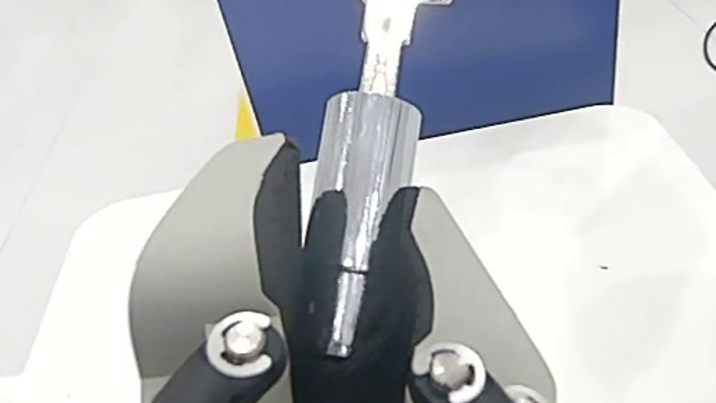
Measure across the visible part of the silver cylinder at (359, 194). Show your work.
Real span ≈ 4.9 cm
Edge pixels: (333, 355), (376, 94)
Span in pixels = √((376 - 333)² + (355 - 94)²) = 265 px
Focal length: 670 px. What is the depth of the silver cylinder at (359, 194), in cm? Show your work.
Depth = focal length × real span / span in pixels = 670 × 4.9 / 265 = 12.4 cm
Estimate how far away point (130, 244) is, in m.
0.654
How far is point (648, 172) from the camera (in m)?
0.588
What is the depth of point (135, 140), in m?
2.022
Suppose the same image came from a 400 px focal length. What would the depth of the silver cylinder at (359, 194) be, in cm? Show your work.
Depth = focal length × real span / span in pixels = 400 × 4.9 / 265 = 7.4 cm
